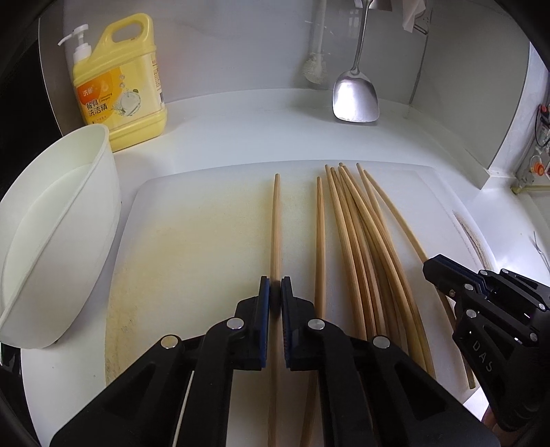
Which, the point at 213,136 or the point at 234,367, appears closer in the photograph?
the point at 234,367

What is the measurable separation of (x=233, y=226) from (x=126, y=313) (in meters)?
0.106

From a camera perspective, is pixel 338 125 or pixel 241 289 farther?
pixel 338 125

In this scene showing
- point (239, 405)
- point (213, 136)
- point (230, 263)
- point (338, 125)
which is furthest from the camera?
point (338, 125)

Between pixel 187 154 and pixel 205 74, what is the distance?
175mm

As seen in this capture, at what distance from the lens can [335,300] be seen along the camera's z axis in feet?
0.417

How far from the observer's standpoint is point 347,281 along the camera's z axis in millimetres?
134

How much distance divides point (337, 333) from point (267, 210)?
120 millimetres

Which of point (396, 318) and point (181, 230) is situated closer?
point (396, 318)

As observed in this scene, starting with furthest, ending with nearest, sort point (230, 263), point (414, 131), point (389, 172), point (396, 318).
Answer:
point (414, 131) > point (389, 172) > point (230, 263) > point (396, 318)

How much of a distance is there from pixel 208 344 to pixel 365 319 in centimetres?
9.4

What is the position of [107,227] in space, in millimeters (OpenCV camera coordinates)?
(-144, -3, 139)

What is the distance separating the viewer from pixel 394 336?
4.05 inches

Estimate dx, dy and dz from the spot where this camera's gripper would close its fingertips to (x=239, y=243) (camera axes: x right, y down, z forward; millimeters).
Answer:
(-26, -25, 21)

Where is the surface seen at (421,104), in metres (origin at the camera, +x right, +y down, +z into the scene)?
(0.357, -0.307, 0.352)

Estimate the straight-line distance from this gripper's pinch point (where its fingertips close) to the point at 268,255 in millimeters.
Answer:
24

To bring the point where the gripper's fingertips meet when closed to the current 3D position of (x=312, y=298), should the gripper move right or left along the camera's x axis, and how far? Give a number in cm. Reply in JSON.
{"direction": "right", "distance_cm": 2.4}

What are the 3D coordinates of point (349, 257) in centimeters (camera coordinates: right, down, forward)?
(5.1, 1.8, 13.8)

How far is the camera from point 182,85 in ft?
0.922

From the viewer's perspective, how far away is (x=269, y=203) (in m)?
0.177

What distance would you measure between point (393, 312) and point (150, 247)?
0.182 m

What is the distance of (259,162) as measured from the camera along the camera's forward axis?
213mm

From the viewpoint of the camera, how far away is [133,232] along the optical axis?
0.154 meters

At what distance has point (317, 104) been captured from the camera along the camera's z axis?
0.359 meters

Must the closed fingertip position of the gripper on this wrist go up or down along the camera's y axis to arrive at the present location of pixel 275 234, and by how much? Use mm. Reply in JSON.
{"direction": "up", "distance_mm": 32}

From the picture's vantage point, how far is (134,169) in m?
0.231

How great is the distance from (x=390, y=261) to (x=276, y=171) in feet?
0.443
